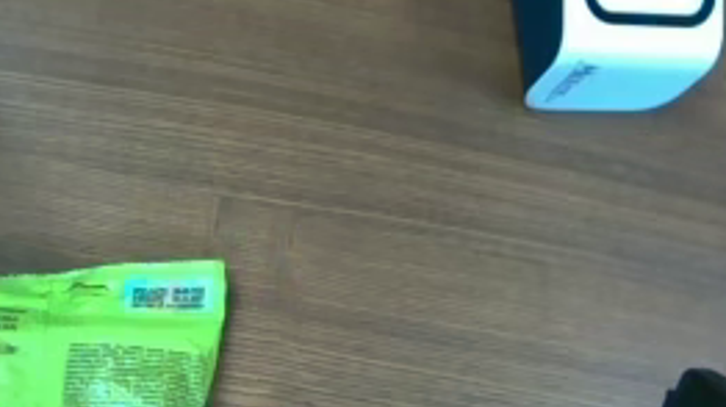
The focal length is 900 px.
The camera is separated from point (356, 203) by 450 mm.
The camera is separated from point (242, 67) by 446 mm.
The camera is separated from point (663, 364) by 486 mm.
The camera is separated from point (59, 175) by 402 mm.
The camera is separated from point (494, 383) by 452 mm.
The camera is separated from point (525, 40) by 492 mm.
